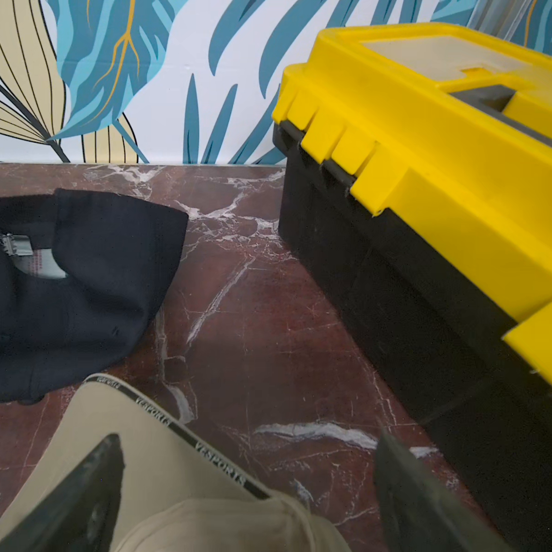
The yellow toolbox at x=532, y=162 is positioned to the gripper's right.
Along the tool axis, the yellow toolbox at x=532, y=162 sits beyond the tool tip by 0.067 metres.
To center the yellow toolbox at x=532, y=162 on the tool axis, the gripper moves 0.113 metres right and 0.069 metres up.
